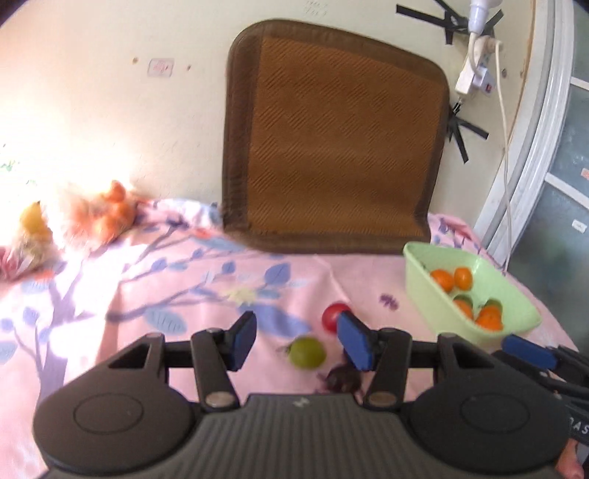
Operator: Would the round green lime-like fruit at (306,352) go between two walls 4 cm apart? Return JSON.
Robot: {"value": true}
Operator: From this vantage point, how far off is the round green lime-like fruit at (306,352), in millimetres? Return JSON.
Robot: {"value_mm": 193}
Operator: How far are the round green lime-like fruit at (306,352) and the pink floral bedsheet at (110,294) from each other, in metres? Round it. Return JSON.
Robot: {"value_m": 0.18}
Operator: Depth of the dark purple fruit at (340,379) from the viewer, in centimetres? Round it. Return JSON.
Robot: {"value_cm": 18}
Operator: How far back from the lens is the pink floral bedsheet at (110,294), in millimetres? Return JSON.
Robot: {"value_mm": 200}
